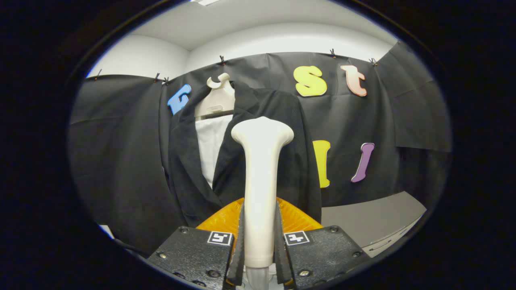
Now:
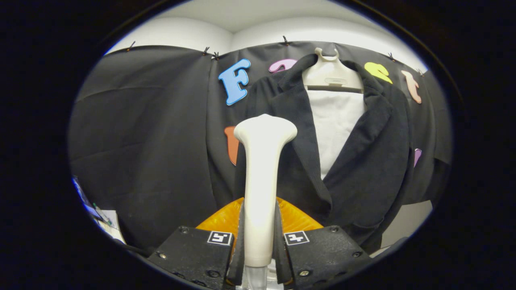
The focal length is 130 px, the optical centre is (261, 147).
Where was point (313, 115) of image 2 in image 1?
[199, 141]
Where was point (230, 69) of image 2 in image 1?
[176, 94]
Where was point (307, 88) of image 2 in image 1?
[200, 118]
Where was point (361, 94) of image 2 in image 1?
[232, 115]
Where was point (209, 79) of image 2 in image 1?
[160, 106]
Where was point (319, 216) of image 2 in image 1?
hidden
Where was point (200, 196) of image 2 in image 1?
[167, 212]
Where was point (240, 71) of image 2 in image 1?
[183, 96]
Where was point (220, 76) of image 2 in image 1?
[168, 102]
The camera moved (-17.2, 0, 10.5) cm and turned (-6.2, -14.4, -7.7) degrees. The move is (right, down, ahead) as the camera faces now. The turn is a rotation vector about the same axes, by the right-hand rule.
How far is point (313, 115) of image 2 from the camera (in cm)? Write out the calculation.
Same point in image 1: (199, 141)
Lens distortion: too large to triangulate
Depth by eye ≈ 22.6 cm
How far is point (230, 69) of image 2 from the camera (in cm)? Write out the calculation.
Same point in image 1: (176, 94)
Lens distortion: too large to triangulate
Depth by eye ≈ 74.8 cm
